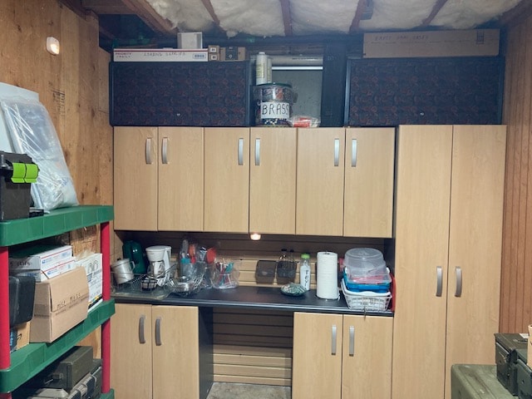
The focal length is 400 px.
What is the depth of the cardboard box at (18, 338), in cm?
139.6
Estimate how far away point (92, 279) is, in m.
1.881
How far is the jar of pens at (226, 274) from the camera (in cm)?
287.5
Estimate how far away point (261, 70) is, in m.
2.701
